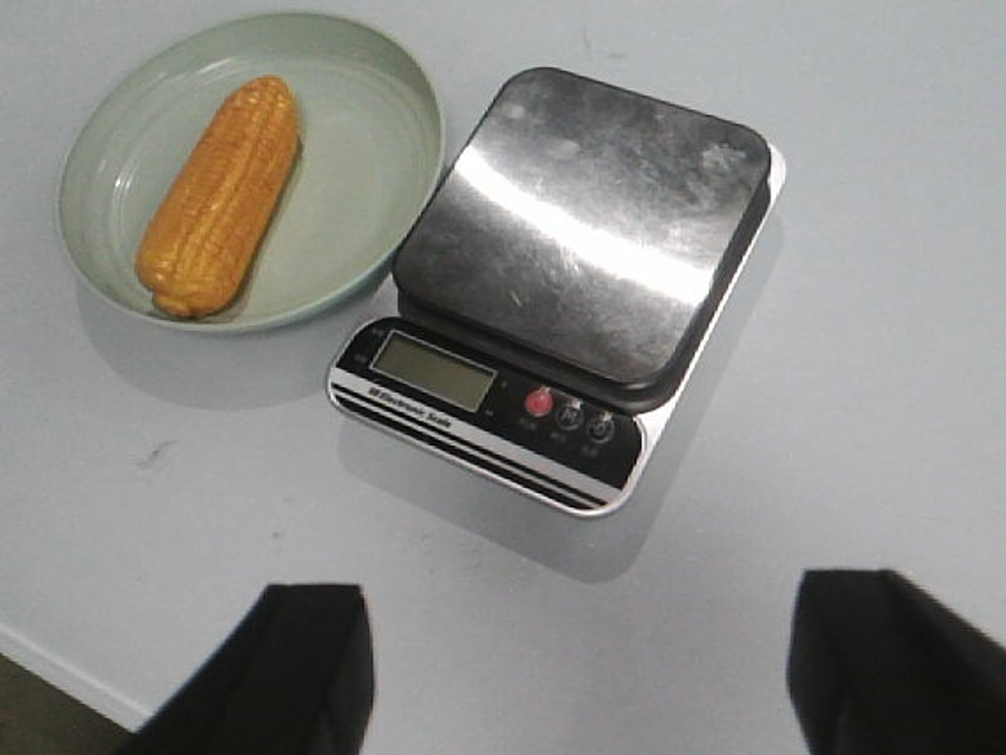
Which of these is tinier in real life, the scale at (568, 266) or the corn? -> The corn
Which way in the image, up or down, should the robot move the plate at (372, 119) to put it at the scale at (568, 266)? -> Down
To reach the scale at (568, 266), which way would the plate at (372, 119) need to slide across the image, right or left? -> Right
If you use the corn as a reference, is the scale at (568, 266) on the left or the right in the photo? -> Right
